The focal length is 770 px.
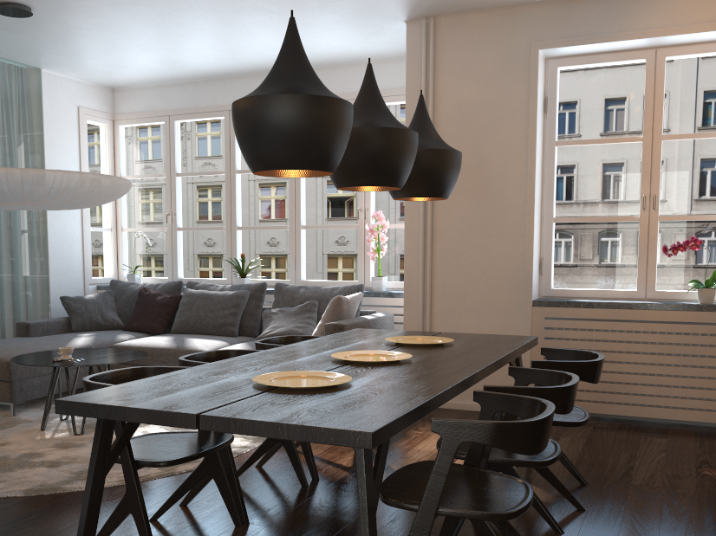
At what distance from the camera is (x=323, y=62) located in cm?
686

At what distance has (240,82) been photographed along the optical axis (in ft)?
23.9

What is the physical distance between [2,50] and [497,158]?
13.6 feet

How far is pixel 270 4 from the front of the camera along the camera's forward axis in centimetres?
527

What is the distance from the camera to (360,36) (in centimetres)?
606

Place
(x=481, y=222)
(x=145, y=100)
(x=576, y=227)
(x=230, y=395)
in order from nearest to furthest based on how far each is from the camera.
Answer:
(x=230, y=395), (x=481, y=222), (x=145, y=100), (x=576, y=227)

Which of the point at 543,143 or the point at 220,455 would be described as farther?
the point at 543,143

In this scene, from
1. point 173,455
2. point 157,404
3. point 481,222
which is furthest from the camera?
point 481,222

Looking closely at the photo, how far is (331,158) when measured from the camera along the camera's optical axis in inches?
101

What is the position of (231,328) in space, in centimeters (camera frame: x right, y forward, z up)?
(-105, 635, -51)

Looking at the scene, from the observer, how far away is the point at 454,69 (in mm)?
5528

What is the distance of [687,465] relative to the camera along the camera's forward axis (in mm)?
4109

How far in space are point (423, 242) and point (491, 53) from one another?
1.37 metres

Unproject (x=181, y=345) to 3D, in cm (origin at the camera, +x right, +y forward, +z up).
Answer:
(-137, 590, -60)

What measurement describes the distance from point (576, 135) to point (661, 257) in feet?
34.1

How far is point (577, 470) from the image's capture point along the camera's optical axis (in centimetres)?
377

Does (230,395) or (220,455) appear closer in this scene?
(230,395)

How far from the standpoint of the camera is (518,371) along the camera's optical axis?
10.4 feet

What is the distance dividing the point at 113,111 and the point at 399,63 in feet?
10.1

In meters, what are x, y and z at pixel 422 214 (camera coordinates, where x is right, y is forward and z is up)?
(0.46, 5.60, 0.38)

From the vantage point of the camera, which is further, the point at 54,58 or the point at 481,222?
the point at 54,58

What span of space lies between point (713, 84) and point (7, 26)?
5325 cm

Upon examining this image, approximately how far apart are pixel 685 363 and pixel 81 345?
14.3 ft
